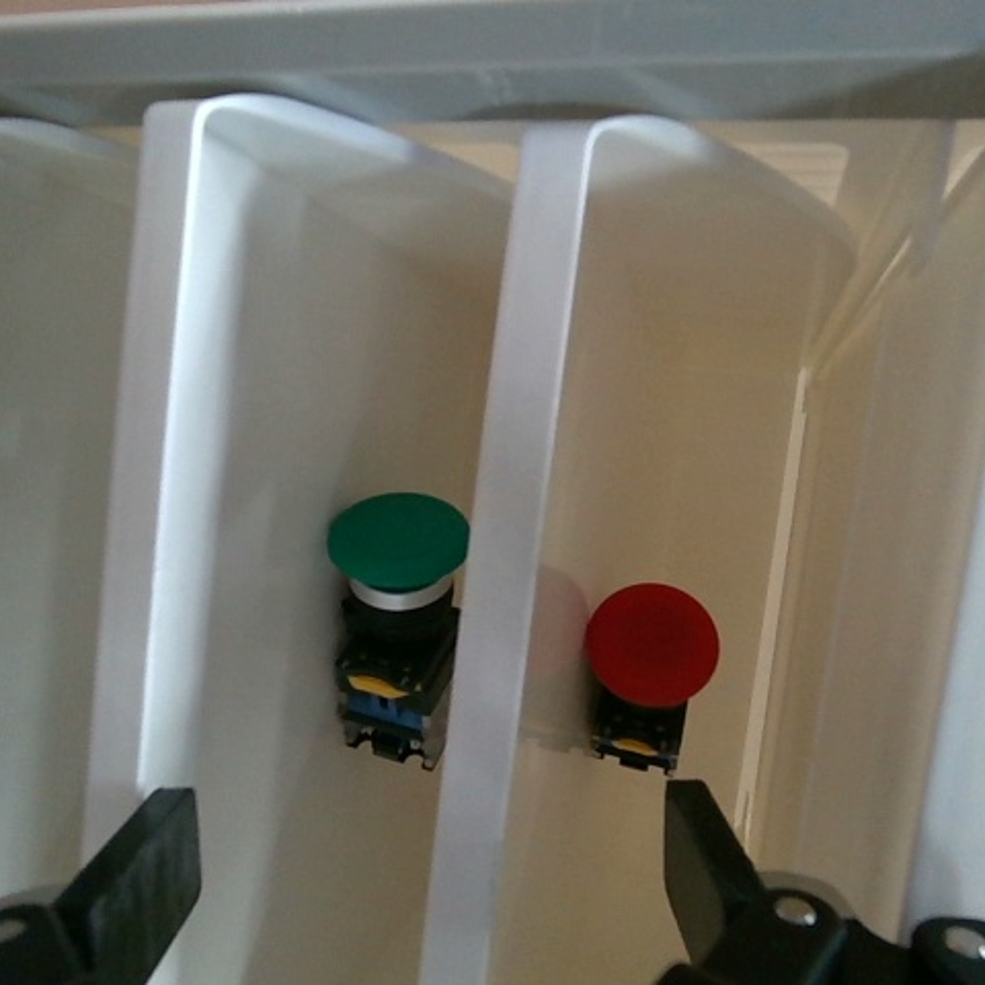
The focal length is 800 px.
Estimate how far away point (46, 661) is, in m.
0.20
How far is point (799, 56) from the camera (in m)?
0.11
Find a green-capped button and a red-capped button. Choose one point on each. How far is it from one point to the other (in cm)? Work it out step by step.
Green-capped button: pixel (395, 542), depth ≈ 20.8 cm
Red-capped button: pixel (651, 637), depth ≈ 23.1 cm
Difference across the image ≈ 7.7 cm
Depth difference = 23.1 - 20.8 = 2.3 cm
Total distance = sqrt(difference across the image^2 + depth difference^2) = sqrt(7.7^2 + 2.3^2) = 8.0 cm
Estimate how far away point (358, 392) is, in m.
0.21
